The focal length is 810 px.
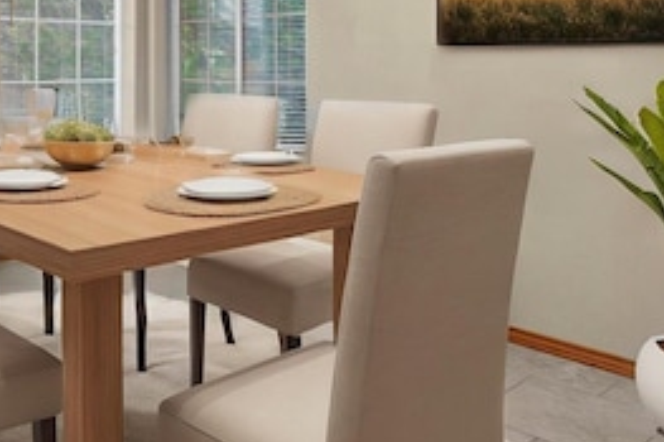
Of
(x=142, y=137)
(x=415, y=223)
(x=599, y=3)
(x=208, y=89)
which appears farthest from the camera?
(x=208, y=89)

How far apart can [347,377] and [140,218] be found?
0.58 metres

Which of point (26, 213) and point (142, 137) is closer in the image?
point (26, 213)

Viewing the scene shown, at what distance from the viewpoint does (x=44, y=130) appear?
2.21 meters

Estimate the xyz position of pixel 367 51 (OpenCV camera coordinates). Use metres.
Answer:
(0.15, -0.83, 4.02)

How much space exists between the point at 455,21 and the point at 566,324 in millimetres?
1348

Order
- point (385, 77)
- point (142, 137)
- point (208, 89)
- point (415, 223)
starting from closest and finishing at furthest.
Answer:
point (415, 223) → point (142, 137) → point (385, 77) → point (208, 89)

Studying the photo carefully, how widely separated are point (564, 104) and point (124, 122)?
9.20 ft

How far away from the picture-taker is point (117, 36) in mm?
5087

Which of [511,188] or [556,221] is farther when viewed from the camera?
[556,221]

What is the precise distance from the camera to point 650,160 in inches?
109

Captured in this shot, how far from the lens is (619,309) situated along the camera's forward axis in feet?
11.0

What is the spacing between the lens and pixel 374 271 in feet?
3.89

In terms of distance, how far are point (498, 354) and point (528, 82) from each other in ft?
7.22

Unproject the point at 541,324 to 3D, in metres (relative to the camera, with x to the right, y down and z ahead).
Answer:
(0.83, 0.42, 3.60)

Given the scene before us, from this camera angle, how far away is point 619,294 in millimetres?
3356

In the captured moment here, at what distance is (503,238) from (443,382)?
26cm

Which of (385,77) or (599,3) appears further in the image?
(385,77)

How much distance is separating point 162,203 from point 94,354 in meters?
0.39

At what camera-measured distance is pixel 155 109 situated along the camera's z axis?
17.0 ft

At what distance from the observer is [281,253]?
2.63 meters

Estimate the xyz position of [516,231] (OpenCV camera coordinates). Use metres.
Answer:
(0.30, 0.01, 1.47)

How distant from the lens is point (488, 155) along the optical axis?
1312mm
